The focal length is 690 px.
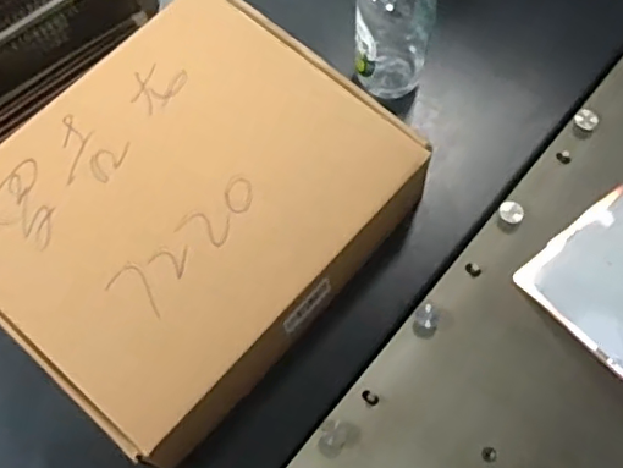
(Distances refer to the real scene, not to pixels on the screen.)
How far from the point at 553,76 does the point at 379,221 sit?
0.863 ft

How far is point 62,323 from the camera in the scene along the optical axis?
503 mm

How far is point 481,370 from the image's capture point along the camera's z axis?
0.540 metres

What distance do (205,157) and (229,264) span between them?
9.4cm

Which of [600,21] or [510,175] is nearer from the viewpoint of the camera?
[510,175]

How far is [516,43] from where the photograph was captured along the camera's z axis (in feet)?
2.258

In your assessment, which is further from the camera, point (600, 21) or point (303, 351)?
point (600, 21)

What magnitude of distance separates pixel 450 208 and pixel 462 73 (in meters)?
0.144

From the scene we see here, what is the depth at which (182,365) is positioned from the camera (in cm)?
49.2

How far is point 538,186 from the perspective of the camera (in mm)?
612

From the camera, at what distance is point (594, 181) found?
23.95 inches

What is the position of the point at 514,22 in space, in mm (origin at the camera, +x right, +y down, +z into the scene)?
(207, -214, 700)

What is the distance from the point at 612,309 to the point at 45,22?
0.813m

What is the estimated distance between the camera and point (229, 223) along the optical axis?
20.94 inches

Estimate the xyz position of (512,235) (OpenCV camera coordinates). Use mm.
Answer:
(174, 1, 593)

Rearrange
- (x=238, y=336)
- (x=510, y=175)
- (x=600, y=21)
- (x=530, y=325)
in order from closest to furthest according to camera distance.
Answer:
1. (x=238, y=336)
2. (x=530, y=325)
3. (x=510, y=175)
4. (x=600, y=21)

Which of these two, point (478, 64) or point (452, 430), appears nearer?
point (452, 430)

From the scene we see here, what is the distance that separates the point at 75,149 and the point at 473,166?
348 mm

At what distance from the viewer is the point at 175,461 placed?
1.724ft

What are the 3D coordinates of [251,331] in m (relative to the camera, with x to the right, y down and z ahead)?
(-0.044, 0.071, 0.500)

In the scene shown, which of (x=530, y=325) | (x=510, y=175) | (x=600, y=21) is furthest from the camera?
(x=600, y=21)

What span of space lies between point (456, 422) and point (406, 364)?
59 mm

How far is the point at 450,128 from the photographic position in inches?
25.66
